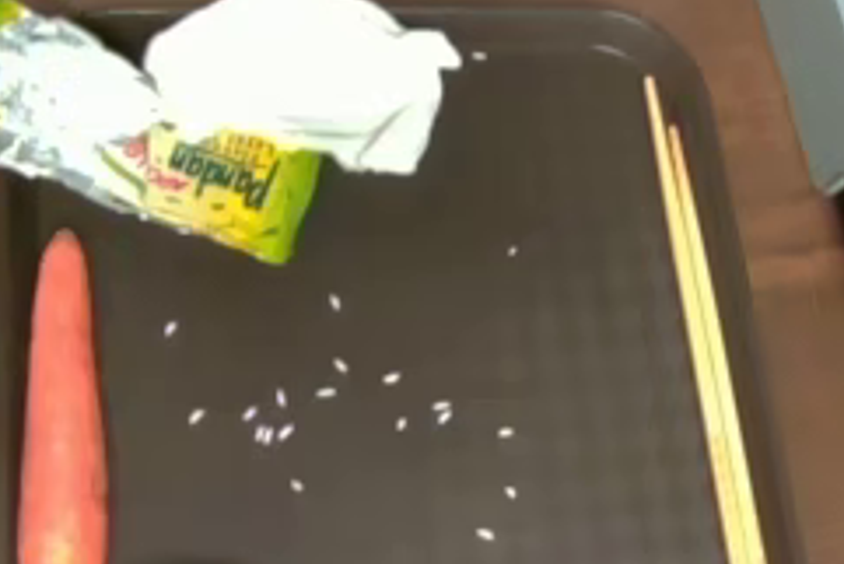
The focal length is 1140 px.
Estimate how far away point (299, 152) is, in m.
0.467
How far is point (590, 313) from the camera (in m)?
0.483
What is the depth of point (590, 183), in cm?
50.3
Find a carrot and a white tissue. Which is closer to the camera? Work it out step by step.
Carrot: pixel (64, 457), depth ≈ 39.3 cm
White tissue: pixel (292, 64), depth ≈ 45.8 cm
Compare the depths: 39.3 < 45.8
Closer to the camera: carrot
